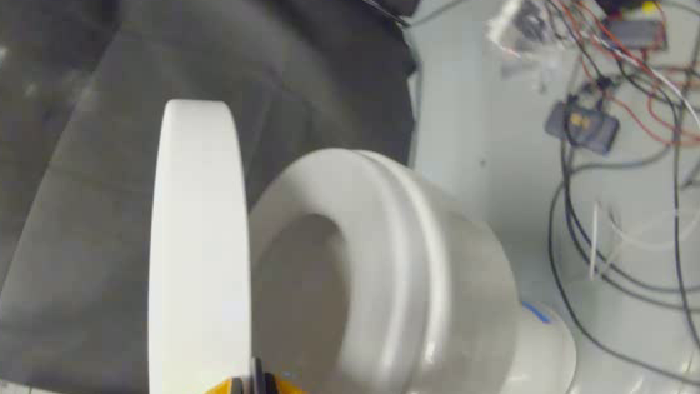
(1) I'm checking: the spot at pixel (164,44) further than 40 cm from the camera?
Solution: Yes.
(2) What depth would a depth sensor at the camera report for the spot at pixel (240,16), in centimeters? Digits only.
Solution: 73.7
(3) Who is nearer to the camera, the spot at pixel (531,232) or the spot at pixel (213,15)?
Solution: spot at pixel (531,232)
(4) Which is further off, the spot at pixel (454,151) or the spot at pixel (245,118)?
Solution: spot at pixel (245,118)
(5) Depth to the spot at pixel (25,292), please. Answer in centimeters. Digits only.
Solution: 49.0
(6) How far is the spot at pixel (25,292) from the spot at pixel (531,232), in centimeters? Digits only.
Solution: 71.6
